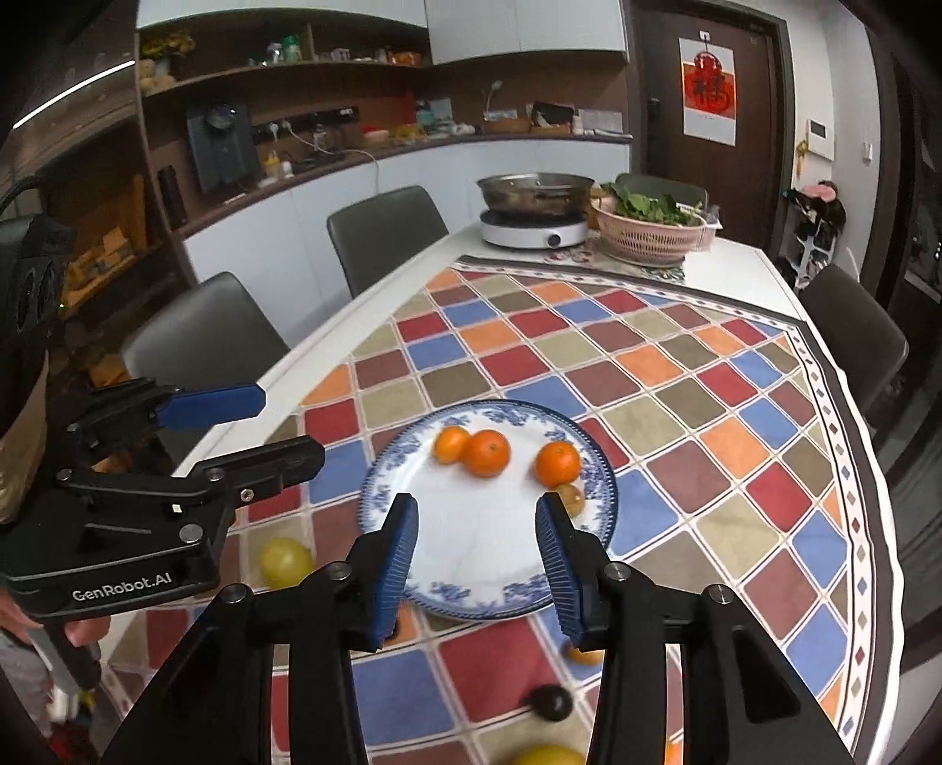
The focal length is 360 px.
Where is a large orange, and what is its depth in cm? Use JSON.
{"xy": [486, 455], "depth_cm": 30.3}
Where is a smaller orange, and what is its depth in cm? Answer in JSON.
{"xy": [453, 439], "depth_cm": 32.2}
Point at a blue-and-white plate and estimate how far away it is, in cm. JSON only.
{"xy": [476, 561], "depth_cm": 26.1}
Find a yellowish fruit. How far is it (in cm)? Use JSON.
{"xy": [286, 561], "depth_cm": 23.1}
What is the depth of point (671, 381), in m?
0.388
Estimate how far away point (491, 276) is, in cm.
64.0
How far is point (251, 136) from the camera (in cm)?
89.4
